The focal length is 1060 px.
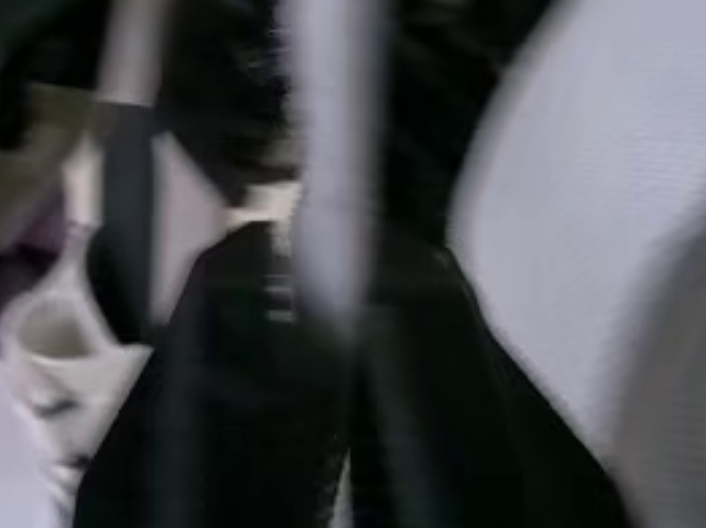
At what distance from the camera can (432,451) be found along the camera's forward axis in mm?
68

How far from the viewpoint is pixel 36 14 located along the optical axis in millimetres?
142

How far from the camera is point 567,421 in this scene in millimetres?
73

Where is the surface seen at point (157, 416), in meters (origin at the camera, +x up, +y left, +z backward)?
(-0.010, 0.013, -0.069)

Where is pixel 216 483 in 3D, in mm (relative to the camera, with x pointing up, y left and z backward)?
(-13, 8, -65)

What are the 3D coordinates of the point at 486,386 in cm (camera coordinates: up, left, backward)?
(-0.8, -0.9, -7.4)

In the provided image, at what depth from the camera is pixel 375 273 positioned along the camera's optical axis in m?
0.080

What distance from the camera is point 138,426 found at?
0.225 ft

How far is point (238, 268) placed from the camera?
8.0 cm

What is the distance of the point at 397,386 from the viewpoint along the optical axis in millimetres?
72

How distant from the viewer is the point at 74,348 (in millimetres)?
456

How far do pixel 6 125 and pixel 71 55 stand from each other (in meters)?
0.015

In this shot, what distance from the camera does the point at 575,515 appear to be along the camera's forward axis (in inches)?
2.66
